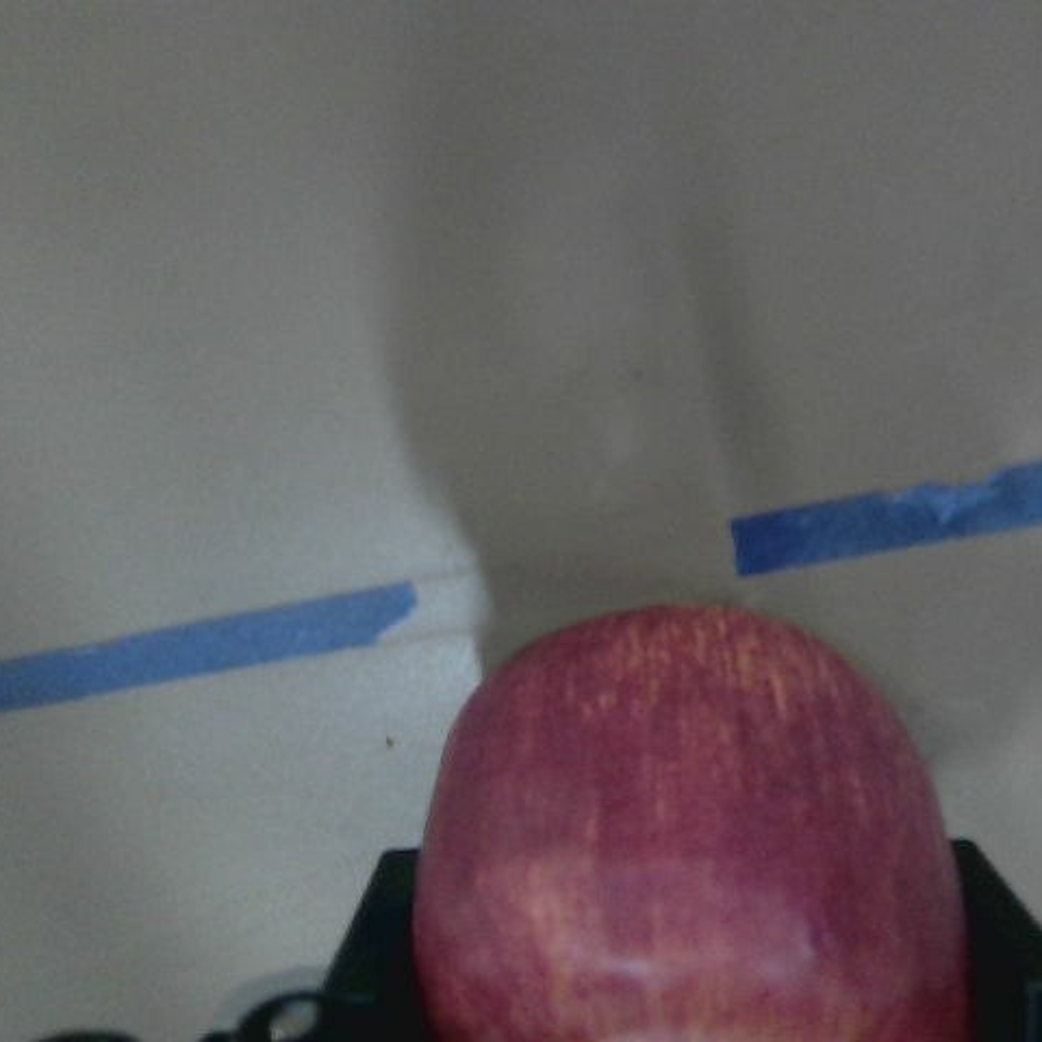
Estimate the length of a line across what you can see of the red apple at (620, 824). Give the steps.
Real size ≈ 6.8 cm
Edge pixels: (428, 824), (941, 824)
Size in the image = 941 - 428 = 513 px
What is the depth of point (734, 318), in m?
0.14
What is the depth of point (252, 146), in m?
0.13
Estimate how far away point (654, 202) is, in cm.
13.1
